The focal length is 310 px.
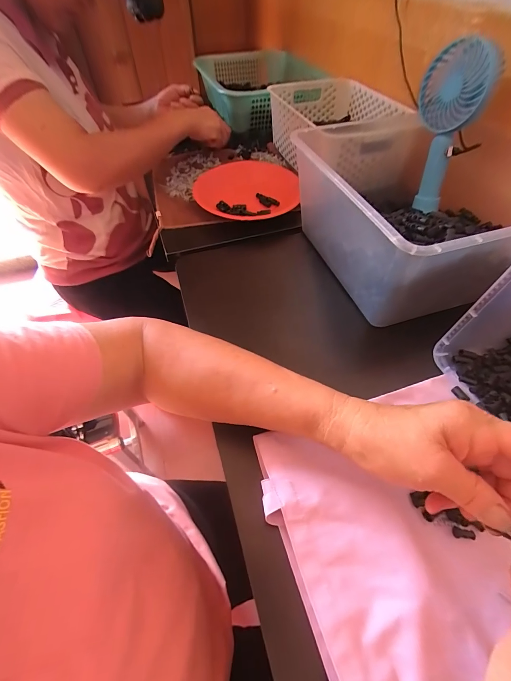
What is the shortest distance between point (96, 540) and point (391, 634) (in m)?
0.216

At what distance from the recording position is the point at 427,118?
47.9 cm

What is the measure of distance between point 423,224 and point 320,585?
0.357 metres

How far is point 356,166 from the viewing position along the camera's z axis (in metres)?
0.559

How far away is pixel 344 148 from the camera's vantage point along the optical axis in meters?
0.519

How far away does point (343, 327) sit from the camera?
18.50 inches

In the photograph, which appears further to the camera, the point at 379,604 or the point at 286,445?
the point at 286,445

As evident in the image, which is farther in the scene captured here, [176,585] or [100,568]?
[176,585]

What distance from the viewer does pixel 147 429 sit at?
109.9cm

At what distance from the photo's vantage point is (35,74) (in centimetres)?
44.6

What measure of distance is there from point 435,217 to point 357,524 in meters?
0.326

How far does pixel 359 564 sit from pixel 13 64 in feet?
2.413

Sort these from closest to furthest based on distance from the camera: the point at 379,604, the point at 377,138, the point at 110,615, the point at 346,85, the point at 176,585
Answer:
the point at 110,615, the point at 379,604, the point at 176,585, the point at 377,138, the point at 346,85

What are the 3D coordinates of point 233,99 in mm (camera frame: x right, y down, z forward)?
(-50, -551, 708)

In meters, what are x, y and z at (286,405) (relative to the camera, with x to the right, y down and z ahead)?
(0.025, 0.053, 0.254)

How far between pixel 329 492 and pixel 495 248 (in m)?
0.283

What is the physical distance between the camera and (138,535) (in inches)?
9.90

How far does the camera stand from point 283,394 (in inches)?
10.18

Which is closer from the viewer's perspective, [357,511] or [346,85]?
[357,511]

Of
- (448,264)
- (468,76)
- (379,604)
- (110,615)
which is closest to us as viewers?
(110,615)

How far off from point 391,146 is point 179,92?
481mm

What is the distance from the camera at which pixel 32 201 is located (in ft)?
1.983

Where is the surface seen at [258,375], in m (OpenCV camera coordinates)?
(0.003, 0.031, 0.272)
